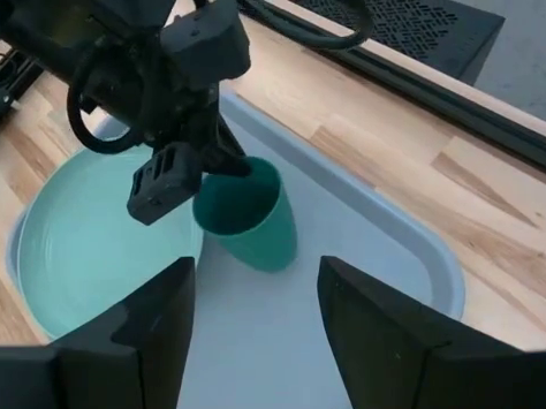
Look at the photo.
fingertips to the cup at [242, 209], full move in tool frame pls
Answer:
Right 0.8 centimeters, down 6.9 centimeters, forward 24.5 centimeters.
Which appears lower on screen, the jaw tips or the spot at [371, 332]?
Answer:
The spot at [371, 332].
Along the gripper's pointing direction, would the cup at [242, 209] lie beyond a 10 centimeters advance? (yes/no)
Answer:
Yes.
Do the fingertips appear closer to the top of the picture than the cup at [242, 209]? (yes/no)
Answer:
No.
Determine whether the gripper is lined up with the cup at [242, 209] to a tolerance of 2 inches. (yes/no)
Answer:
No.
